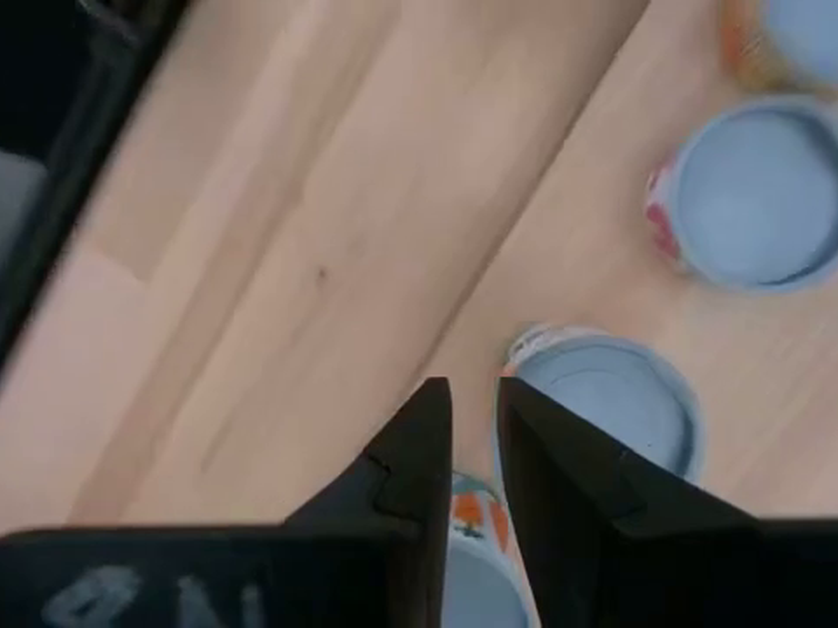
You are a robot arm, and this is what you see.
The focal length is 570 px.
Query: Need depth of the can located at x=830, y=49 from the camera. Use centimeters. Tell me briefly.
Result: Around 18 cm.
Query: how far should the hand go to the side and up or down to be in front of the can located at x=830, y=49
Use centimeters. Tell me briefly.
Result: 12 cm right and 7 cm up in the gripper frame.
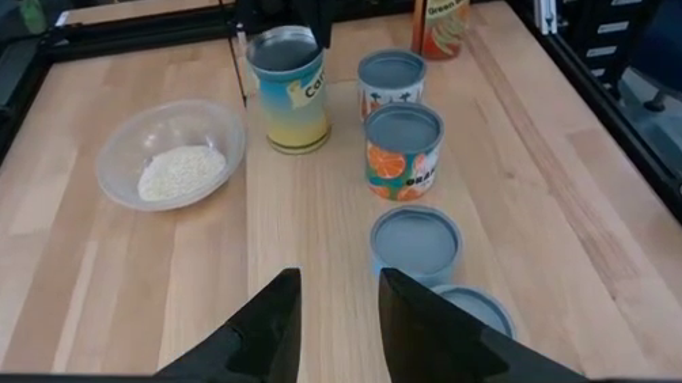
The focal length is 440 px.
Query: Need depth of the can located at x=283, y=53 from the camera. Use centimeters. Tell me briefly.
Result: Around 38 cm.
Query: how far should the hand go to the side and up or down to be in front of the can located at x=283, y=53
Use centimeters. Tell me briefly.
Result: 2 cm left and 5 cm up in the gripper frame.
